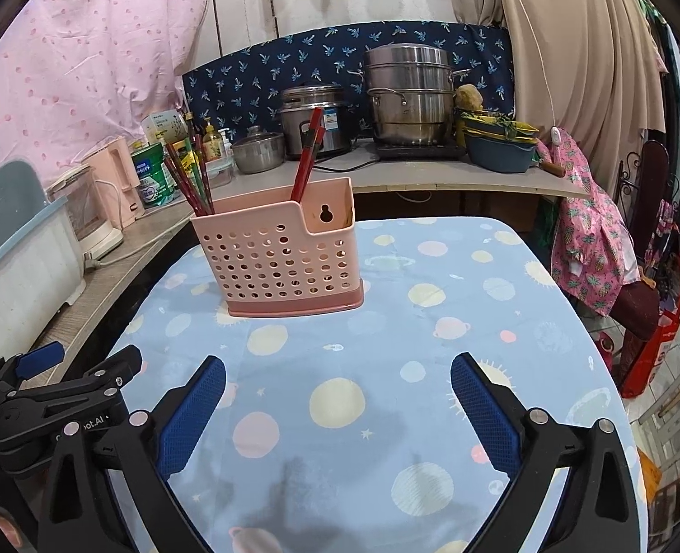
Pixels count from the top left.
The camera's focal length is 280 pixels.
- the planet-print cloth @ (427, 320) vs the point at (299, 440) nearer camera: point at (299, 440)
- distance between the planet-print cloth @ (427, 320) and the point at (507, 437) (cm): 25.0
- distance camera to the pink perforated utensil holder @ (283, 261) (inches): 11.9
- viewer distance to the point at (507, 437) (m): 0.061
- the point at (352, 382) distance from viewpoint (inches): 10.1
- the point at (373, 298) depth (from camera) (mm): 351
